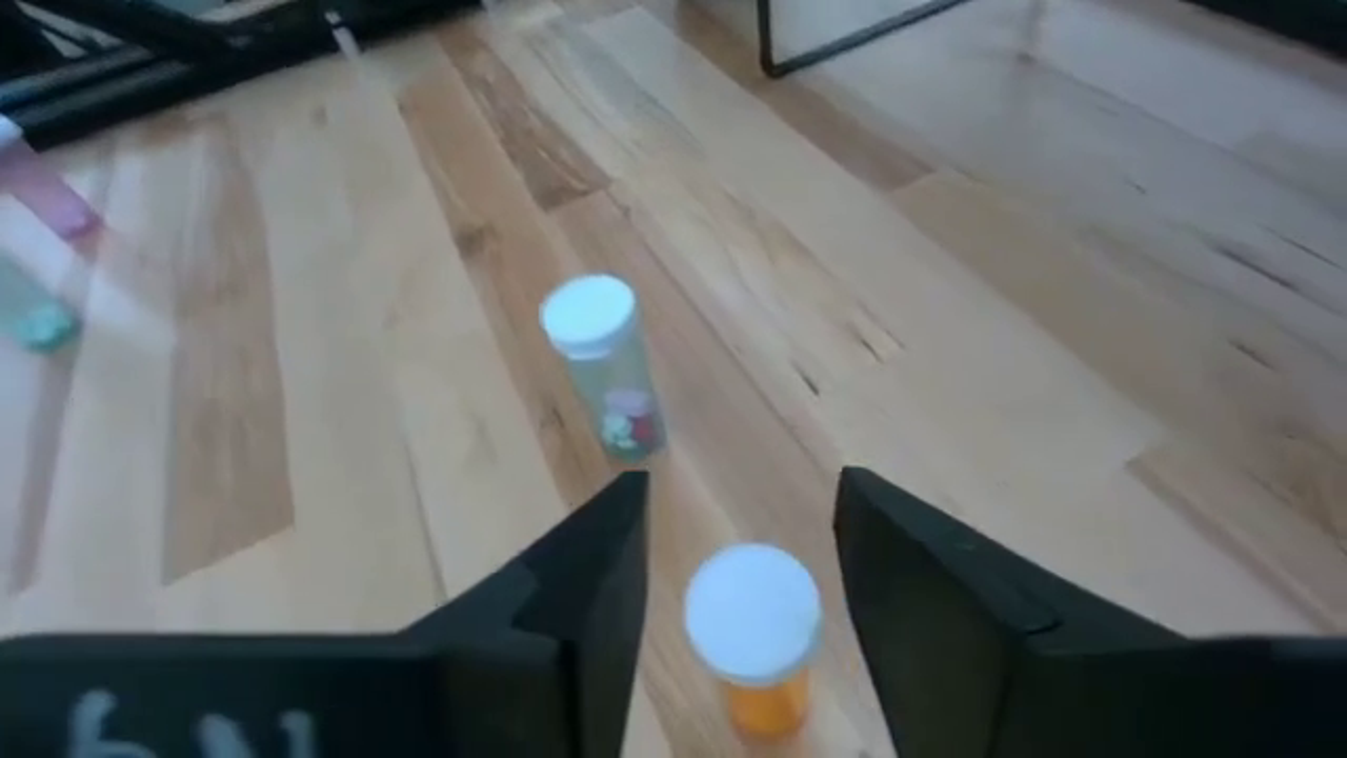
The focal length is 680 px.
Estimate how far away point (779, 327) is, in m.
0.26
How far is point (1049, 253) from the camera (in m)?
0.26
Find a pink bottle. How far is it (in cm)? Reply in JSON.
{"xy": [30, 177], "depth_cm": 35.8}
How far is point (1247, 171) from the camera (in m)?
0.28
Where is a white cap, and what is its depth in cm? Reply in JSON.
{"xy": [750, 603], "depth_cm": 13.2}
